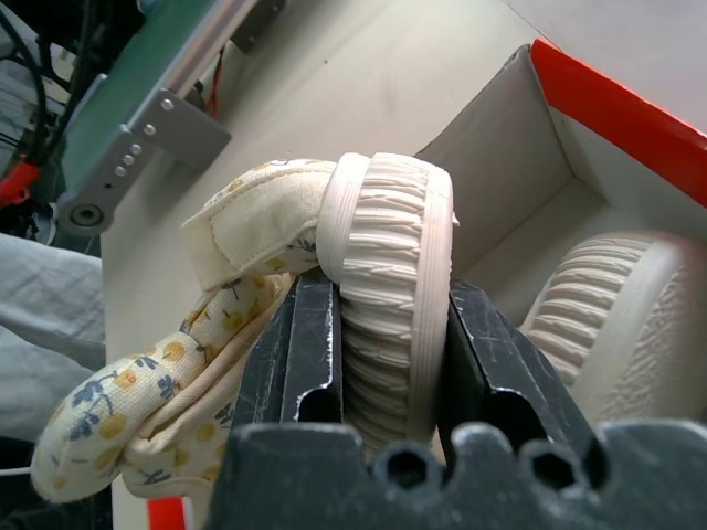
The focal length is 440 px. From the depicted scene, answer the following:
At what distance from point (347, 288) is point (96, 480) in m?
0.086

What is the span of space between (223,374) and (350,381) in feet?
0.171

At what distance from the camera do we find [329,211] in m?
0.081

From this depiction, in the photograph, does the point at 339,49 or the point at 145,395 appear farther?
the point at 339,49

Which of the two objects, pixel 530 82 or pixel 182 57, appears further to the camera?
pixel 182 57

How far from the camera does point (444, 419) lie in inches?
2.85

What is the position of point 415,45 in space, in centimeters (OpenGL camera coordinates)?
(3.9, 12.5, -24.6)

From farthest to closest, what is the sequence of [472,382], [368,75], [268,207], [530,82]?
[368,75] > [530,82] > [268,207] > [472,382]

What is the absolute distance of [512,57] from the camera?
0.125m

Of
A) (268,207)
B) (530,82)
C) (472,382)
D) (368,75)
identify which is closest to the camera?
(472,382)

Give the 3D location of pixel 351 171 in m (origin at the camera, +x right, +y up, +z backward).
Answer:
(0.001, 0.019, -0.088)

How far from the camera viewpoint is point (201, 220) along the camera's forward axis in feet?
0.344

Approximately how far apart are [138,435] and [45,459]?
22 mm

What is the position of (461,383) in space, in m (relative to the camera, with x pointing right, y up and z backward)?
(0.017, -0.018, -0.067)

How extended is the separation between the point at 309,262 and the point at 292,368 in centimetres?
3.3

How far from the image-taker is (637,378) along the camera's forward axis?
0.098 metres

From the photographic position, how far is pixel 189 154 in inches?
12.77

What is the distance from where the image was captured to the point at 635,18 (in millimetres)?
179

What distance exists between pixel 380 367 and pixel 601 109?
0.298 feet

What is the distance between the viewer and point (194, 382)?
0.372 feet

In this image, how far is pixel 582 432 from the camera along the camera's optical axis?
0.058 metres

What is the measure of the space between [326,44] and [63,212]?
224mm

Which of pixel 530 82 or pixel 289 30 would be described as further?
pixel 289 30
